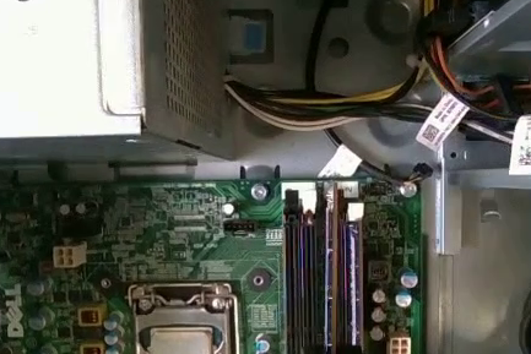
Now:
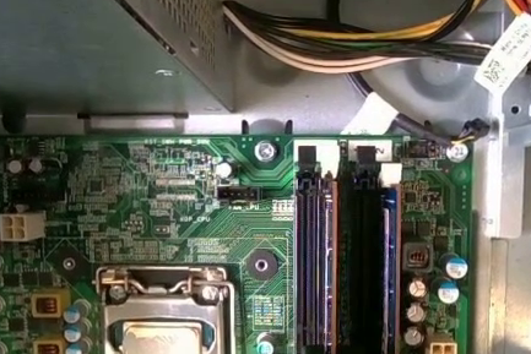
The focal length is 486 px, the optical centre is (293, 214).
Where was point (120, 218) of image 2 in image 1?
[146, 246]
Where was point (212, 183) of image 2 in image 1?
[218, 217]
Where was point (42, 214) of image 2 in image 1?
[84, 245]
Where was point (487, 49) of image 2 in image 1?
[428, 112]
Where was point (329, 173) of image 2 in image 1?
[309, 210]
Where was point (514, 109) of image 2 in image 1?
[452, 154]
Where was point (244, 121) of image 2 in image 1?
[242, 167]
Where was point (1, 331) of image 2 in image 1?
[53, 337]
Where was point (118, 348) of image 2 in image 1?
[146, 349]
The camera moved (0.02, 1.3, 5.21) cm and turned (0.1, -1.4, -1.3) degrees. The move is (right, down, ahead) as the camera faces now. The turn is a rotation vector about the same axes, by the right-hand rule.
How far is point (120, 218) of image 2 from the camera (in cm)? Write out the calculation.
In image 1: (146, 246)
Lens distortion: small
Without the rotation = (146, 246) rotated by (-0.1, 1.4, 1.3) degrees = (158, 243)
Disparity in x = 158 − 120 = 38 px
Pixels from centre = 158 − 293 = -135 px
Depth = (focal length × move right − pixels from centre × move ahead) ÷ disparity = (486 × 0.02 − (-135) × 5.21) ÷ 38 = (9.72 − (-703.35)) ÷ 38 = 713.07 ÷ 38 = 18.8 cm
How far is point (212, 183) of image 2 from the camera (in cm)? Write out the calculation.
In image 1: (218, 217)
Lens distortion: small
Without the rotation = (218, 217) rotated by (-0.1, 1.4, 1.3) degrees = (230, 216)
Disparity in y = 216 − 183 = 33 px
Pixels from centre = 216 − 214 = 2 px
Depth = (focal length × move down − pixels from centre × move ahead) ÷ disparity = (486 × 1.3 − 2 × 5.21) ÷ 33 = (631.8 − 10.42) ÷ 33 = 621.38 ÷ 33 = 18.8 cm
